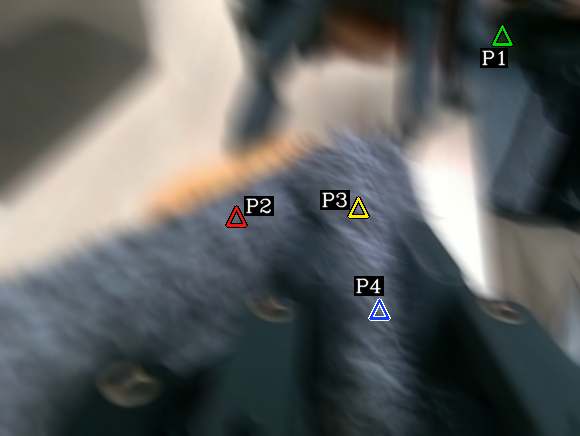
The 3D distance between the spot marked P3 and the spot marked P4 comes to 2.5 cm.
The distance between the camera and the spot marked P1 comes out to 28.6 cm.
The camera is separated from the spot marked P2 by 9.4 cm.
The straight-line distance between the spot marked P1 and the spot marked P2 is 29.5 cm.
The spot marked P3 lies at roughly 9.2 cm from the camera.
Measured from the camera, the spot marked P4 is 8.0 cm away.
